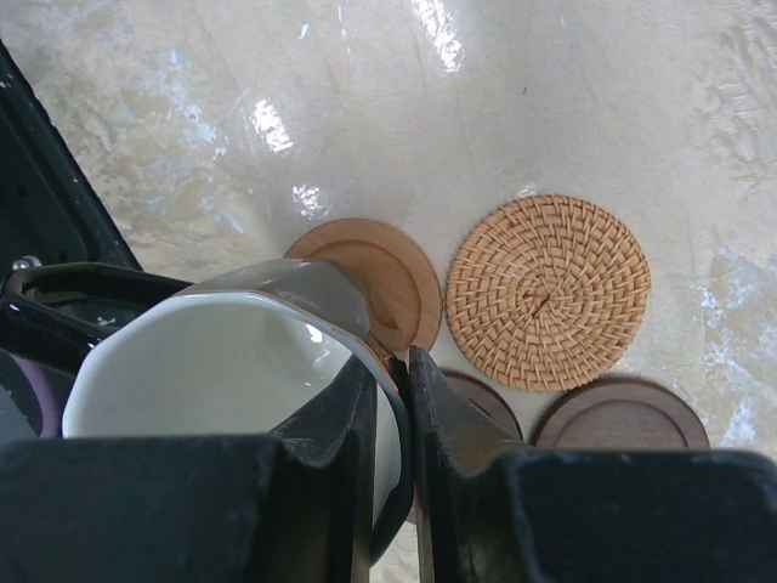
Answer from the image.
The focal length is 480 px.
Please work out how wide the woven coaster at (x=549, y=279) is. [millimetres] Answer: From the image, the width of the woven coaster at (x=549, y=279) is estimated at 96 mm.
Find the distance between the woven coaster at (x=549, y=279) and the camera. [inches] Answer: The woven coaster at (x=549, y=279) has a depth from the camera of 9.2 in.
